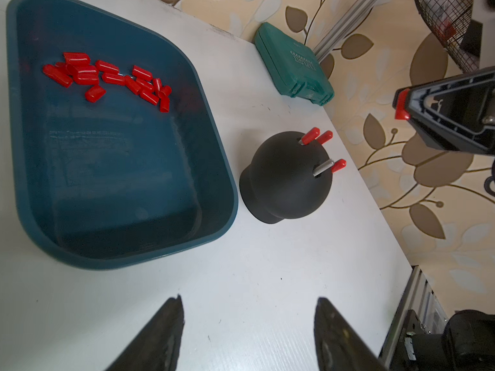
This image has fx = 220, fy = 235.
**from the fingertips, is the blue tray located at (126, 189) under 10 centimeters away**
Nope

